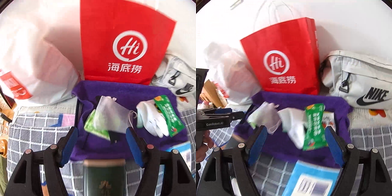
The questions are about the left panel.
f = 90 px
What's the depth of the point at (131, 84) in this frame in m? 0.280
What's the depth of the white glove at pixel (153, 119) in this frame in m? 0.208
What's the depth of the light green packet at pixel (96, 131) in this frame in m? 0.201
What's the depth of the point at (93, 125) in this frame in m? 0.195
What's the depth of the point at (64, 70) in this frame in m? 0.215
What's the depth of the dark green tin at pixel (104, 176) in this frame in m? 0.117
